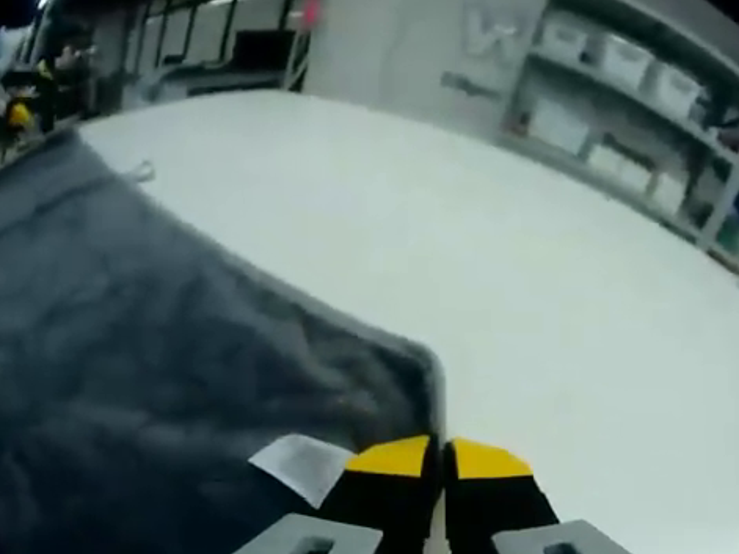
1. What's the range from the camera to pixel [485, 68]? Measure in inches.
77.8 inches.
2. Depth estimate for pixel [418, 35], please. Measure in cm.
202.7 centimeters.
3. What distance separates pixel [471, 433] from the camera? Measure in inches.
4.8 inches.
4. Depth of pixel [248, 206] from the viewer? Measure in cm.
25.9 centimeters.
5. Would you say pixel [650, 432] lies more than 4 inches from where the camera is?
Yep.
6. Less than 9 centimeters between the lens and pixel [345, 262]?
Nope.
